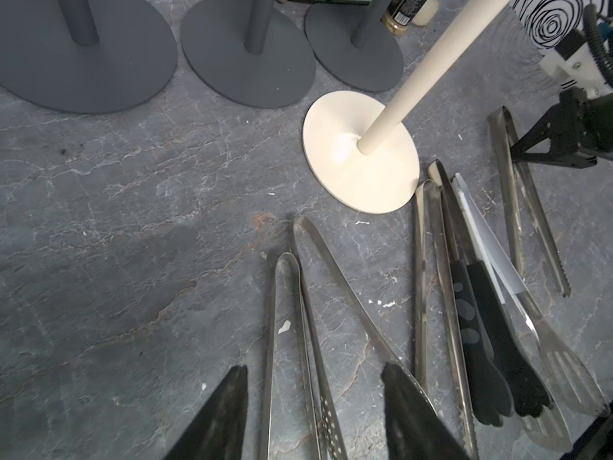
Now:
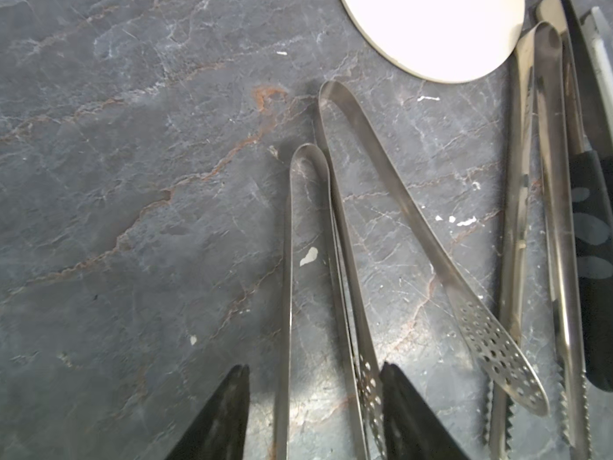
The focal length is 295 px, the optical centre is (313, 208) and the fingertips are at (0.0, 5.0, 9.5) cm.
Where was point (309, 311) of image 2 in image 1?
[283, 366]
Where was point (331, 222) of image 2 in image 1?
[300, 303]
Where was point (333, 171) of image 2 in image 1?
[301, 269]
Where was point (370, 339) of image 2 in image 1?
[327, 384]
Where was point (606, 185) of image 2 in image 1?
[470, 281]
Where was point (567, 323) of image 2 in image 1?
[459, 377]
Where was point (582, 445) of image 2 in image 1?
out of view
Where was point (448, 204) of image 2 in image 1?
[376, 292]
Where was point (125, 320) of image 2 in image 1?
[159, 370]
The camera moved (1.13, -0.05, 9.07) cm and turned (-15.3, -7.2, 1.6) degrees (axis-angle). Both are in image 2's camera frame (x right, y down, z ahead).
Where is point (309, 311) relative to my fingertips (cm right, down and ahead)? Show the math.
In image 1: (283, 366)
Lens distortion: small, but non-square pixels can throw off triangulation
Depth ≈ 14.8 cm
Right of the camera ≈ -0.2 cm
Down from the camera ≈ 4.9 cm
From the fingertips = (right, down, depth) - fingertips = (-0.2, 4.9, 14.8) - (0.0, 5.0, 9.5) = (-0.2, -0.1, 5.3) cm
Between the fingers? no
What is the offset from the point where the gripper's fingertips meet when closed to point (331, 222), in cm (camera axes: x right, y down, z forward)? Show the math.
In image 1: (300, 303)
Lens distortion: small
With the camera's turn undone = (300, 303) rotated by (15.3, 7.2, -1.6) degrees = (339, 221)
Parallax in x = 339 - 331 = 8 px, too small to triangulate
Depth ≈ 15.1 cm
Right of the camera = (x - centre x) * depth / focal length = (331 - 313) * 15.1 / 295 = 0.9 cm
Down from the camera = (y - centre y) * depth / focal length = (222 - 208) * 15.1 / 295 = 0.7 cm
From the fingertips = (right, down, depth) - fingertips = (0.9, 0.7, 15.1) - (0.0, 5.0, 9.5) = (0.9, -4.3, 5.6) cm
Between the fingers? no
